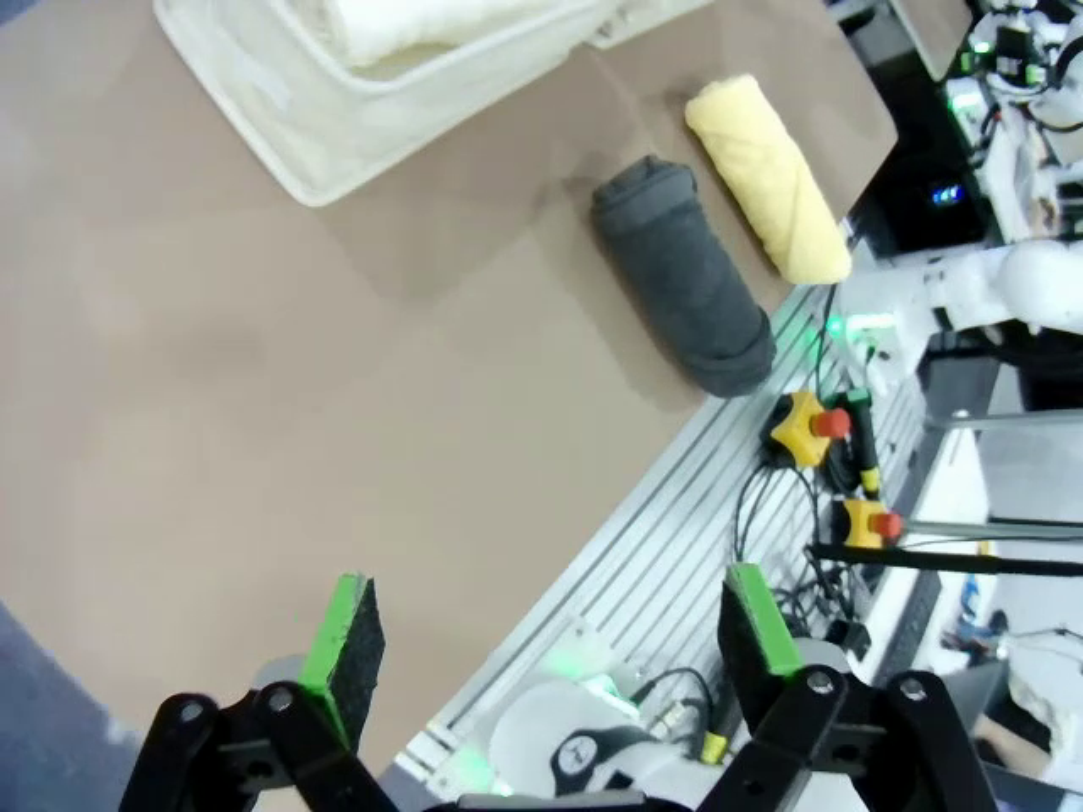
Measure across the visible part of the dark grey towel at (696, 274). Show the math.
Physical size ≈ 7.8 cm
Opposite edges: (643, 303), (729, 258)
Apparent size = √((729 - 643)² + (303 - 258)²) = 97 px
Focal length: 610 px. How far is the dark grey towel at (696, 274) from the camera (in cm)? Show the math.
Distance from the camera = focal length × physical size / apparent size = 610 × 7.8 / 97 = 49.1 cm
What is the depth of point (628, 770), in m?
0.44
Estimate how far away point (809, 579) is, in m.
0.82
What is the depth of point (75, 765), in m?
0.83
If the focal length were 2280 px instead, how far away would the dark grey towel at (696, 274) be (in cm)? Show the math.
Distance from the camera = focal length × physical size / apparent size = 2280 × 7.8 / 97 = 183.3 cm
